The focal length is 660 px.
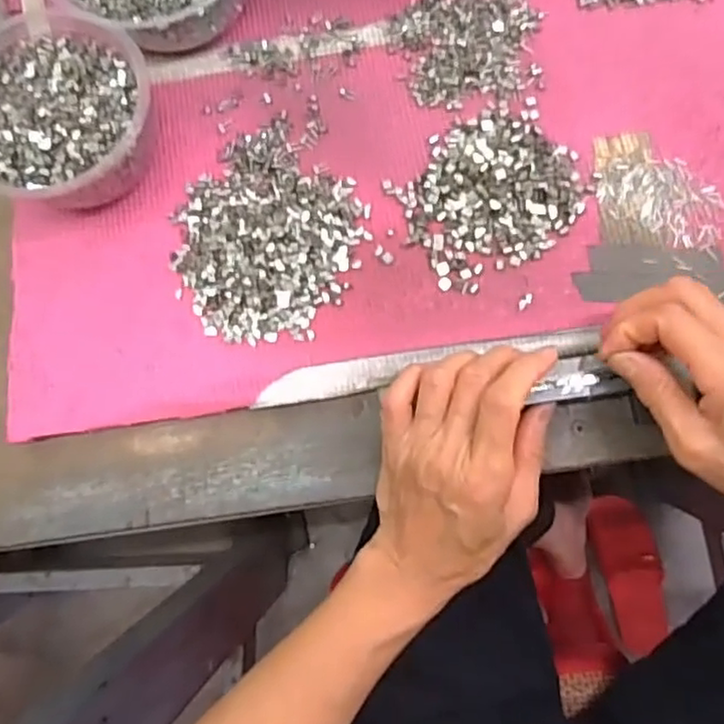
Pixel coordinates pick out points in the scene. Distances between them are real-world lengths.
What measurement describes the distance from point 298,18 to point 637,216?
25.7 cm

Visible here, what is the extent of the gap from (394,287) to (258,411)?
10.8 centimetres

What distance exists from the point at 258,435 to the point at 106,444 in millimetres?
88

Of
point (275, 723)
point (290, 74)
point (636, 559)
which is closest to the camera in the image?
point (275, 723)

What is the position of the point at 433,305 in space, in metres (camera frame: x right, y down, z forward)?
(0.044, -0.035, 0.386)

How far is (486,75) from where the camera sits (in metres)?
0.40

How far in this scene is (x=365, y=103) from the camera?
41.3 centimetres

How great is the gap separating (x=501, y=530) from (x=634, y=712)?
315 mm

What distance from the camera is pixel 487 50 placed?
0.41 metres

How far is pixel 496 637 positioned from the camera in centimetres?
55.4

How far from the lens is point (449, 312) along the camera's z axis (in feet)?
1.26

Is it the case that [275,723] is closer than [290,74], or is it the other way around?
[275,723]

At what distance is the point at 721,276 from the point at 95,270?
37.6 centimetres

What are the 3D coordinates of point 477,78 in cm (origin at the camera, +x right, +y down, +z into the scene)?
(7.5, -18.2, 40.4)

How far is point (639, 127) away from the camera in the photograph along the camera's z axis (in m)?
0.39

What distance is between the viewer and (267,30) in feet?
1.40

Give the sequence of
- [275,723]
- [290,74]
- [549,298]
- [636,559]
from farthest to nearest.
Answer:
[636,559], [290,74], [549,298], [275,723]

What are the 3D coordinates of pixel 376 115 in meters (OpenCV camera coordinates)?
(0.010, -0.159, 0.411)

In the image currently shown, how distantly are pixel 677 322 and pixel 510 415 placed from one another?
9.1 cm

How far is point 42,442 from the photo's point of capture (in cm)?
40.1

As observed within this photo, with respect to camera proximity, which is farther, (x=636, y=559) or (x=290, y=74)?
(x=636, y=559)

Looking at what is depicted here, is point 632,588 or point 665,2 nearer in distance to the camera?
point 665,2

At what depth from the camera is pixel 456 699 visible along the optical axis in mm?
545
